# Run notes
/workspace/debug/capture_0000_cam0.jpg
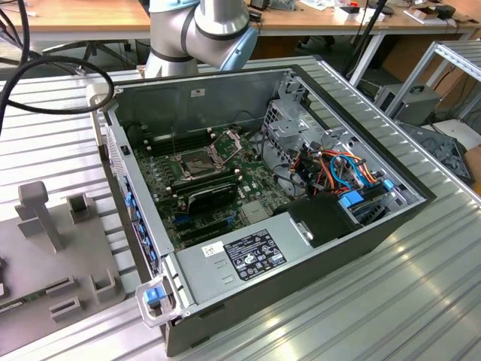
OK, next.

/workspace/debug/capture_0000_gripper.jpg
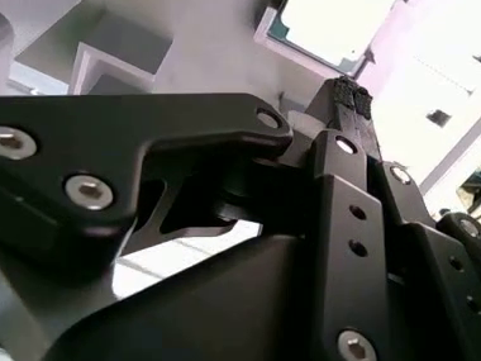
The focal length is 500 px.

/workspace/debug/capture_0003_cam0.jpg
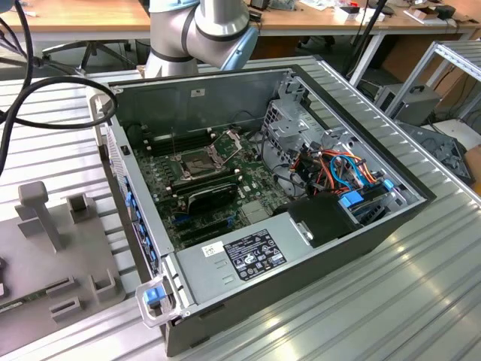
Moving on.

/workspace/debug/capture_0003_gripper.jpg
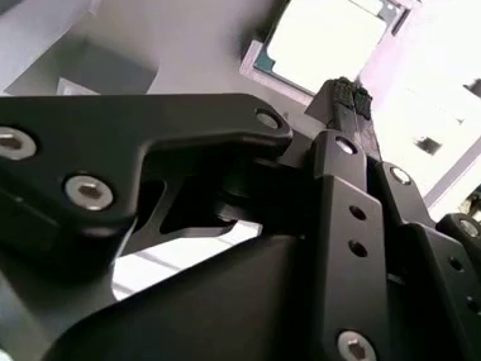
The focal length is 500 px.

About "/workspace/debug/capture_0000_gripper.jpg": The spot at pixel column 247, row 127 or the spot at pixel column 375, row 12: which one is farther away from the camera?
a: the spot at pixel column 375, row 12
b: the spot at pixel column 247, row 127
a
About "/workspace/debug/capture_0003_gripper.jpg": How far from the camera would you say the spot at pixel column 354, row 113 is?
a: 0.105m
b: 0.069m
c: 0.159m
c
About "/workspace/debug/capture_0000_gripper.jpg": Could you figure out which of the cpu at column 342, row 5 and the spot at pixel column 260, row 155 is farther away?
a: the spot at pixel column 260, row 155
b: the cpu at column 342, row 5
b
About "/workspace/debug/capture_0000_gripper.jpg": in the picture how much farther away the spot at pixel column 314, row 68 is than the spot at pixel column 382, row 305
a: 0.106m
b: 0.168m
b
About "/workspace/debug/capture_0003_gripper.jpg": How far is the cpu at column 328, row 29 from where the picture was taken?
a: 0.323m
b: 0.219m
b
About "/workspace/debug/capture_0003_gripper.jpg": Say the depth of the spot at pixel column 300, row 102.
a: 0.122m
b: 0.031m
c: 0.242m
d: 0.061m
c
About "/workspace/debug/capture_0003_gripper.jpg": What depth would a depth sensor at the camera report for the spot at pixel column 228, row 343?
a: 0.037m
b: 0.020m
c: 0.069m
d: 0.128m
c
